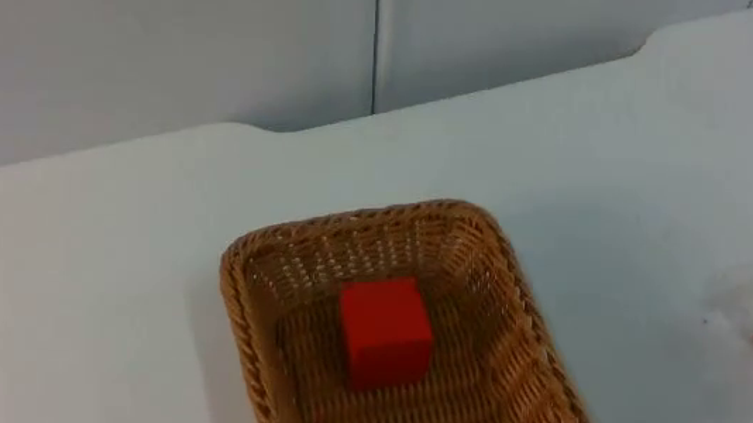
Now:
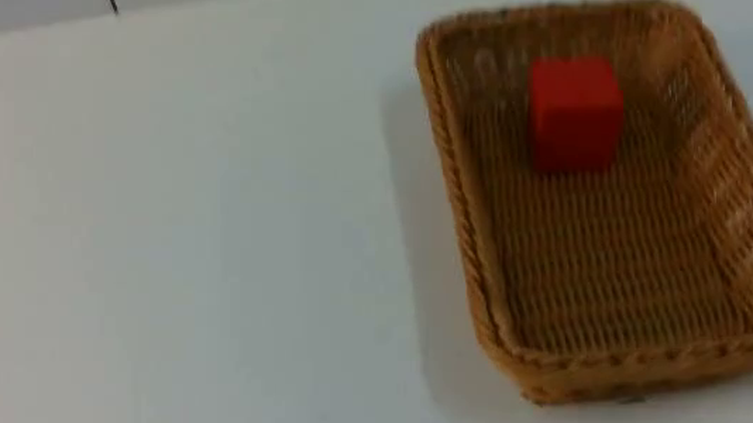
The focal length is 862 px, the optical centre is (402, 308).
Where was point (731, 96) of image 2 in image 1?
[530, 316]
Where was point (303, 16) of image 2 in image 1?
[96, 191]
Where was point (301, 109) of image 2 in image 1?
[101, 314]
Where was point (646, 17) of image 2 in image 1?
[447, 219]
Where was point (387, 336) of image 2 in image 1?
out of view
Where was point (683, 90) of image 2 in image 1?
[485, 294]
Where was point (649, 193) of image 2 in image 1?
[461, 404]
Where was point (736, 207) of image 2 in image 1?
out of view
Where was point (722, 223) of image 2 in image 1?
out of view
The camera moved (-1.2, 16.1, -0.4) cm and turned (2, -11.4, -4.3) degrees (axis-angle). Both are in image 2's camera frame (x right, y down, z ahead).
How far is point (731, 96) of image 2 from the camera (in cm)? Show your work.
Same point in image 1: (530, 316)
Lens distortion: small
Corrected for the turn = (530, 316) rotated by (-2, 11.4, 4.3) degrees = (711, 364)
Disparity in y = 364 - 96 = 268 px
Pixels from centre = 364 - 308 = 56 px
Depth = (focal length × move down - pixels from centre × move ahead) / disparity = (862 × 16.1 - 56 × (-0.4)) / 268 = (13878.2 - (-22.4)) / 268 = 13900.6 / 268 = 51.9 cm
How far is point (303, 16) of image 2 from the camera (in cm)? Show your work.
Same point in image 1: (96, 191)
Lens distortion: small
Corrected for the turn = (96, 191) rotated by (-2, 11.4, 4.3) degrees = (287, 211)
Disparity in y = 211 - 16 = 195 px
Pixels from centre = 211 - 308 = -97 px
Depth = (focal length × move down - pixels from centre × move ahead) / disparity = (862 × 16.1 - (-97) × (-0.4)) / 195 = (13878.2 - 38.8) / 195 = 13839.4 / 195 = 71.0 cm
